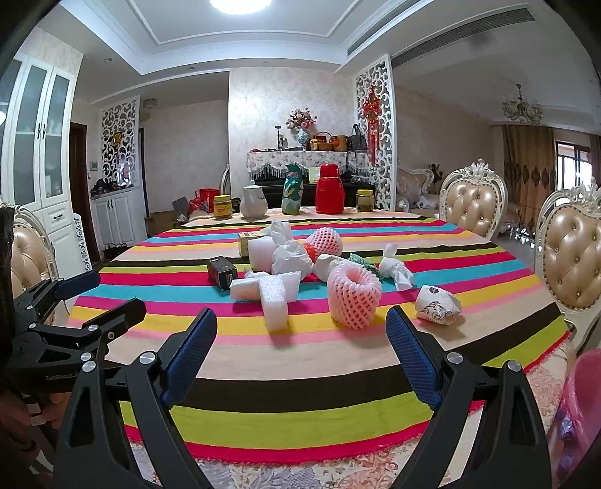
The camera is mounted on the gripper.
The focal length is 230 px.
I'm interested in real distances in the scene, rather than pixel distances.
Give me the direct distance from the spot at pixel <427, 225> to the spot at pixel <345, 72>. Answer in a sentence.
=> I get 2980mm.
How much further away from here is the spot at pixel <238, 92> than the spot at pixel <402, 356>? Tell me briefly.
=> Around 2401mm, I think.
Am I right that the spot at pixel <345, 72> is closer to the camera than the spot at pixel <291, 342>, or not? Reply YES or NO.
=> NO
Of the two, the spot at pixel <216, 96> and the spot at pixel <419, 285>, which is closest to the camera? Answer in a sentence.
=> The spot at pixel <419, 285> is closest.
Can you measure the spot at pixel <291, 342> to the spot at pixel <402, 356>? Tell me briefly.
=> Looks like 204mm.
How far away does the spot at pixel <427, 225> sit from the point where this was shot? Tell me briefly.
=> Somewhere near 871mm.
How much distance lies between the spot at pixel <419, 285> and the spot at pixel <238, 92>, point to point? Tell me briefly.
=> Straight line: 3198mm.
